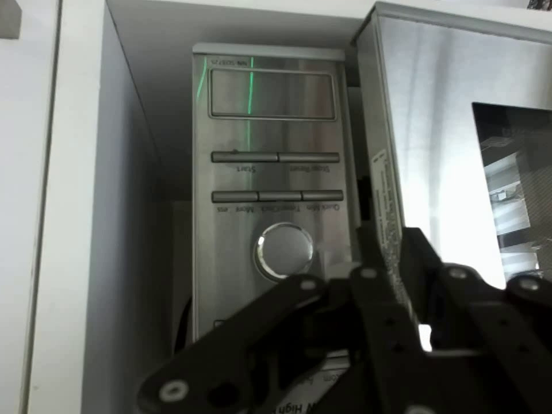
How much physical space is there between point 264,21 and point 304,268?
14.3 centimetres

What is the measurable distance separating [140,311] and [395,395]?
10.41 inches

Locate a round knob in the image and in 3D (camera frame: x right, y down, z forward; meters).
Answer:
(285, 249), at (0.005, 0.021, 0.202)

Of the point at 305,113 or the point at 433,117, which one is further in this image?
the point at 305,113

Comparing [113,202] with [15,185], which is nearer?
[15,185]

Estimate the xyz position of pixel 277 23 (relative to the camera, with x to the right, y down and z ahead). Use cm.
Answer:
(0.1, -10.6, 24.5)

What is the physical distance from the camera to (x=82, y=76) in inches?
8.34

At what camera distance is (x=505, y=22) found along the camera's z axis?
258 millimetres

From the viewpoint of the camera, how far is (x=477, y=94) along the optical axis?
21.4 cm

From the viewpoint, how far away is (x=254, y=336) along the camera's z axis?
9.8 centimetres

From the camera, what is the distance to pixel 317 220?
0.720ft

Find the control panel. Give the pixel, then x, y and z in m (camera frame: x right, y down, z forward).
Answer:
[279,132], at (0.002, -0.040, 0.230)

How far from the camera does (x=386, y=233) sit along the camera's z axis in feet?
0.662

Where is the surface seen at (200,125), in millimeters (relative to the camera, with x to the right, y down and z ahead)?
(-39, -43, 226)

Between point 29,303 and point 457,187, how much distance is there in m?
0.196

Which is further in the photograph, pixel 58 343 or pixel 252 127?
pixel 252 127

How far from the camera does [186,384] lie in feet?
0.279

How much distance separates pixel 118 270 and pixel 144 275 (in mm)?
89

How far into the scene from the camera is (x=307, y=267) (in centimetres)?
20.5

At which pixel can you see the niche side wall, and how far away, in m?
(118, 229), 0.247 m
